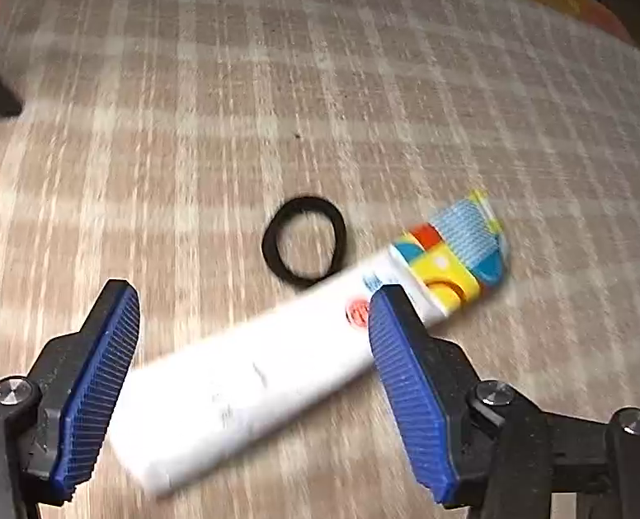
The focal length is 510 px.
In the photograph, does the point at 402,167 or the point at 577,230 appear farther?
the point at 577,230

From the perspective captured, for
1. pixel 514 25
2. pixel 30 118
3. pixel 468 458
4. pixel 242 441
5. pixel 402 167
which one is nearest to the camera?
pixel 468 458

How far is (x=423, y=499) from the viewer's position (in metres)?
0.188

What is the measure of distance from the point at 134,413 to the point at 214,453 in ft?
0.099

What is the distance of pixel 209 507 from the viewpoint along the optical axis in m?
0.160

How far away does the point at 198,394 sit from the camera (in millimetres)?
164

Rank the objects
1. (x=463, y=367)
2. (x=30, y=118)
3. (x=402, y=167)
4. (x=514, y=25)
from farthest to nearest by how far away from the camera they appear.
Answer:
(x=514, y=25) > (x=402, y=167) > (x=30, y=118) > (x=463, y=367)

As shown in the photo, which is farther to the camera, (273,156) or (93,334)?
(273,156)

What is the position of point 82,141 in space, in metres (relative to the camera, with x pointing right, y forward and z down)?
(-0.102, 0.197, -0.049)

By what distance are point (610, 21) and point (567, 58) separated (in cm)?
26.1

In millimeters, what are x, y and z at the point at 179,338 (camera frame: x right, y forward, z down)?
(-51, 181, 30)

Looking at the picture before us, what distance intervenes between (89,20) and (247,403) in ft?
0.675

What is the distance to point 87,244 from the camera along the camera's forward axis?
7.14 inches

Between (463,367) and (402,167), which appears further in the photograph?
(402,167)

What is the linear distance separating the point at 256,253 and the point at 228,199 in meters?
0.027

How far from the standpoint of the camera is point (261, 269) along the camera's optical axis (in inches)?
8.05

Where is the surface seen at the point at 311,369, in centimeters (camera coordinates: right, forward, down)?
(-0.2, 18.0, 4.0)

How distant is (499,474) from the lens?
67 millimetres

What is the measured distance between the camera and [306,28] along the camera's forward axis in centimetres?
27.7

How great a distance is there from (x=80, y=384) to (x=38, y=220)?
125mm

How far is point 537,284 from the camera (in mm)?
256

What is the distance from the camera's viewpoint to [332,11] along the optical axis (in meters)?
0.292

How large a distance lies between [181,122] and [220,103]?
0.077ft
